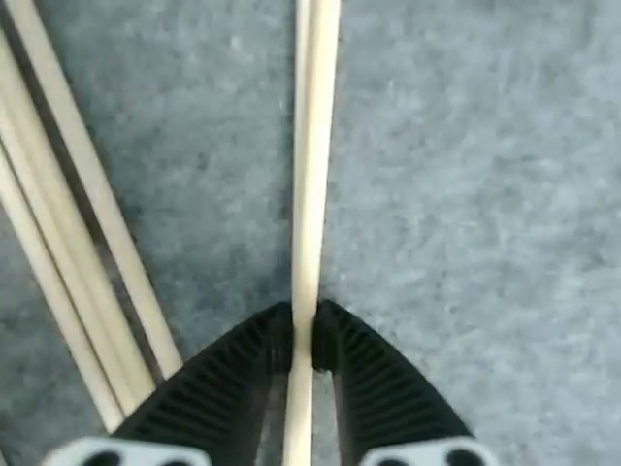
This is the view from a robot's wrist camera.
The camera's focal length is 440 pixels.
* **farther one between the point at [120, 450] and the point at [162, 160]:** The point at [162, 160].
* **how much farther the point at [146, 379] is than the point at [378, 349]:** 0.025 m.
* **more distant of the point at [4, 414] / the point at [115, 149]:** The point at [4, 414].
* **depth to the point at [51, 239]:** 0.114 m.
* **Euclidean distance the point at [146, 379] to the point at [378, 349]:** 0.069 m.
